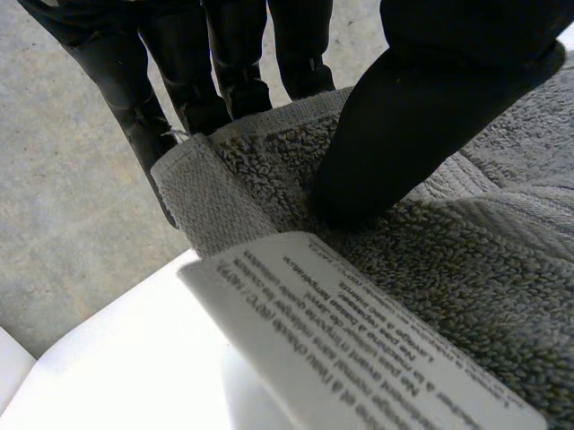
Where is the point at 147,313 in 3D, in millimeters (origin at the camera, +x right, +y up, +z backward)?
(-159, -108, -398)

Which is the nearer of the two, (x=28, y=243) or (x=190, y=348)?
(x=190, y=348)

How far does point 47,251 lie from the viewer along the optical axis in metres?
0.499

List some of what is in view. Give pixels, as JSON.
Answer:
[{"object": "white care label", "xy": [359, 331]}]

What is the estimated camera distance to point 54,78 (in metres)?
0.472

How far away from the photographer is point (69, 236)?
0.506 m

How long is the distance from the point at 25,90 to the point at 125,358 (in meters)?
0.387

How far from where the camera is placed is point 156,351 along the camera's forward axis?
298mm

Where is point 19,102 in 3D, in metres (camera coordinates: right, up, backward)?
(-0.356, 0.154, -0.463)

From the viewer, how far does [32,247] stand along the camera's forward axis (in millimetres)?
492

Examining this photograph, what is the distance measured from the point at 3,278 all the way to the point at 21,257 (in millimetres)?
37

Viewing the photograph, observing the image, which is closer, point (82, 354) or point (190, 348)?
point (190, 348)

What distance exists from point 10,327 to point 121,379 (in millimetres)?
333

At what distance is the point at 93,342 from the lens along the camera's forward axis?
0.414 m

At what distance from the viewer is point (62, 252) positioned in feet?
1.659

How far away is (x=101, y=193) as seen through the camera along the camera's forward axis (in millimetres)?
512

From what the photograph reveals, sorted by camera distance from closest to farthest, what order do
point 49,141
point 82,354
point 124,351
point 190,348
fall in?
point 190,348 < point 124,351 < point 82,354 < point 49,141

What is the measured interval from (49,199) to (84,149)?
8.6 cm
